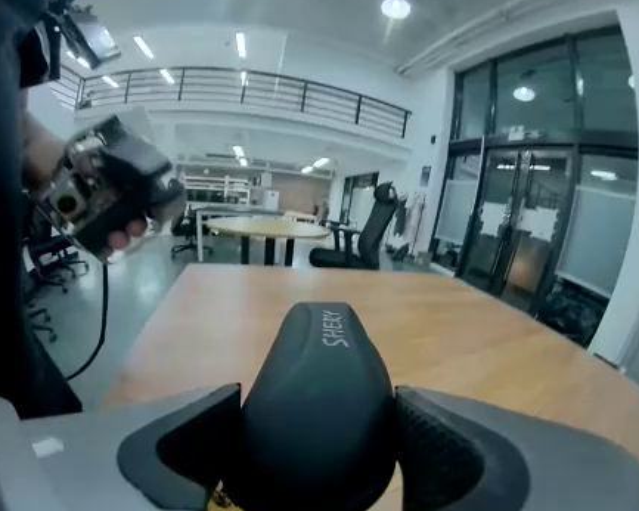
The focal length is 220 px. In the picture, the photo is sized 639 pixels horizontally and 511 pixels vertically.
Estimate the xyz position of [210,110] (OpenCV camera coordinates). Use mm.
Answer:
(-1983, -2718, 3556)

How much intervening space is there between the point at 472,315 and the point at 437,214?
4454mm

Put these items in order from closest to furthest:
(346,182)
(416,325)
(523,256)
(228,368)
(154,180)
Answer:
(154,180) < (228,368) < (416,325) < (523,256) < (346,182)

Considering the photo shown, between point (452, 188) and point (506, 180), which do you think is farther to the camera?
point (452, 188)

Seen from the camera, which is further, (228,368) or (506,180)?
(506,180)

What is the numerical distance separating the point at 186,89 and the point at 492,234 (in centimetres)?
613.1

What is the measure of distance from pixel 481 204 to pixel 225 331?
171.41 inches

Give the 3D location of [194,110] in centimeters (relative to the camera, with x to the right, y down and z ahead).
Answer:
(-228.6, -273.5, 348.5)

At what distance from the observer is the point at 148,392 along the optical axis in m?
0.180

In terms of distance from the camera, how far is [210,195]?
4208 millimetres

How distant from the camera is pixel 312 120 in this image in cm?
403.7

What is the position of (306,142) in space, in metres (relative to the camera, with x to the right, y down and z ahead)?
(-0.280, -2.431, 4.596)

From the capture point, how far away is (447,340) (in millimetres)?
375

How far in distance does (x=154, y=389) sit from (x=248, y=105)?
15.511ft

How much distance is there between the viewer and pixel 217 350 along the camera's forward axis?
0.276 metres

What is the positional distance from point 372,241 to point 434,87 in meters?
4.557

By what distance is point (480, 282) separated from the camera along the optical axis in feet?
10.760

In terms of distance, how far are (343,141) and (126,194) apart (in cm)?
483.6

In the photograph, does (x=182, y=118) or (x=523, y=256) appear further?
(x=182, y=118)

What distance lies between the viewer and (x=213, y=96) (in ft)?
12.014

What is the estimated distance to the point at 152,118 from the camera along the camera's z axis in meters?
3.355

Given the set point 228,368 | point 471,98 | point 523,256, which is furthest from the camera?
point 471,98

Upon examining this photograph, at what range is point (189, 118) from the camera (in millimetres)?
3571
